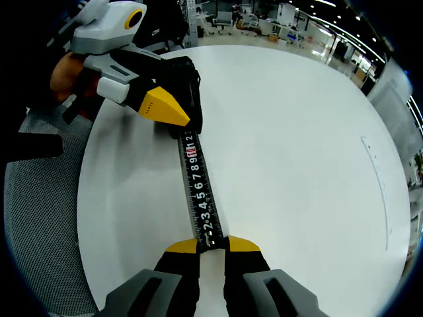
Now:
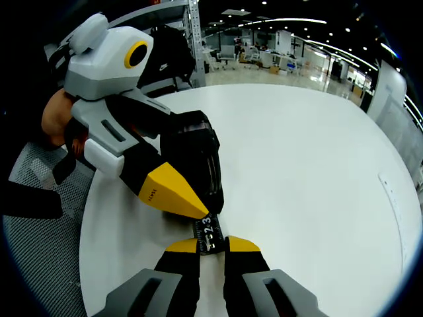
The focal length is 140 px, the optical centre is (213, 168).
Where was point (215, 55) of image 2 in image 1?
[210, 20]
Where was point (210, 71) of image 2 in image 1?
[205, 36]
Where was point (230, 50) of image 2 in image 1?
[228, 16]
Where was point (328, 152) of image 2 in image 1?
[307, 105]
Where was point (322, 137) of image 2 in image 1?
[303, 93]
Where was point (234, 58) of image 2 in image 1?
[231, 24]
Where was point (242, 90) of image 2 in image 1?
[231, 50]
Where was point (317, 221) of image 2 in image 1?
[290, 154]
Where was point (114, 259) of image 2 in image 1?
[109, 189]
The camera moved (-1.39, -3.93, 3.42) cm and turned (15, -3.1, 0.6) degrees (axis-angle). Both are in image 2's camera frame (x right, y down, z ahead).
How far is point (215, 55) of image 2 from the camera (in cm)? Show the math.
Match in image 1: (210, 20)
Lens distortion: too large to triangulate
Depth by eye ≈ 341.9 cm
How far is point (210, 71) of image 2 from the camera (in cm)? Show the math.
Match in image 1: (205, 36)
Lens distortion: too large to triangulate
Depth by eye ≈ 320.5 cm
